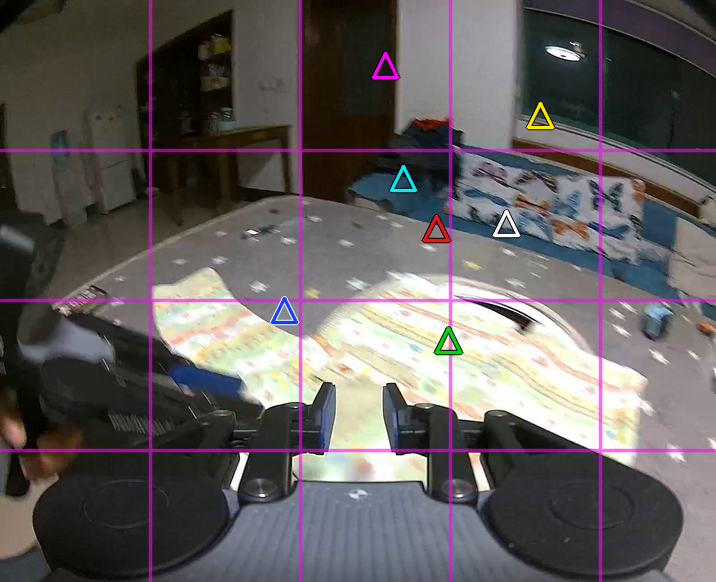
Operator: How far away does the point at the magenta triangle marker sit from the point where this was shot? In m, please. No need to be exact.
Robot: 1.9
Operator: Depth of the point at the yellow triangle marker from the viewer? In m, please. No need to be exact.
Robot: 2.0
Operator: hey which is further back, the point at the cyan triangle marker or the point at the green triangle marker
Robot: point at the cyan triangle marker
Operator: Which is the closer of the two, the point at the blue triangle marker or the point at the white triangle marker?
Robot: point at the blue triangle marker
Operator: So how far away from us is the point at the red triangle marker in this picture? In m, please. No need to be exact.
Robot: 0.6
